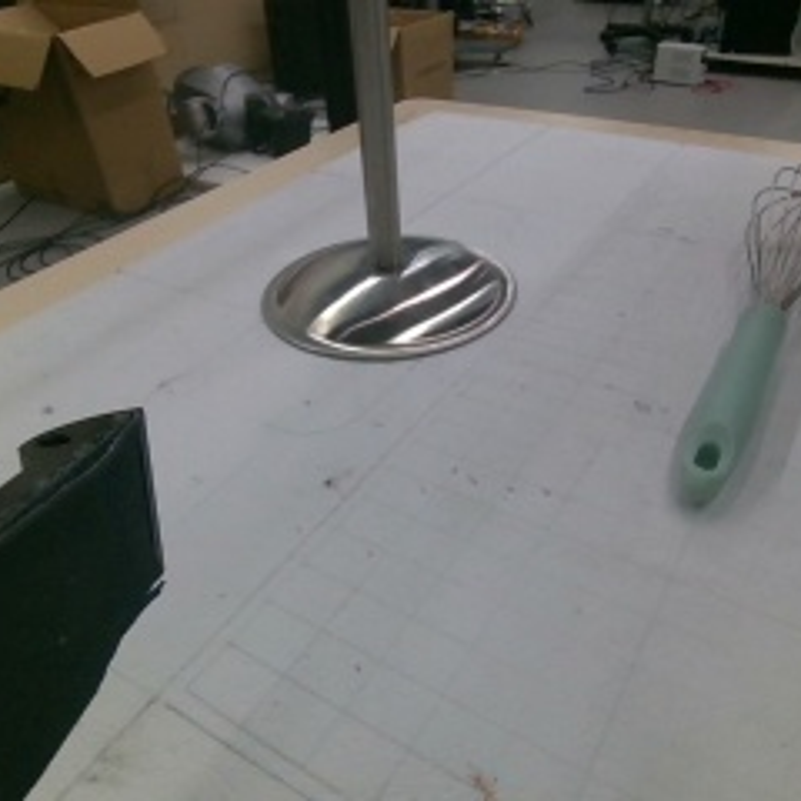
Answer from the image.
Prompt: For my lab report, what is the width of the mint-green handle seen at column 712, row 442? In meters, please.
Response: Probably around 0.022 m.

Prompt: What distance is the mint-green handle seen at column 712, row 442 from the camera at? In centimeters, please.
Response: That's 28.5 cm.

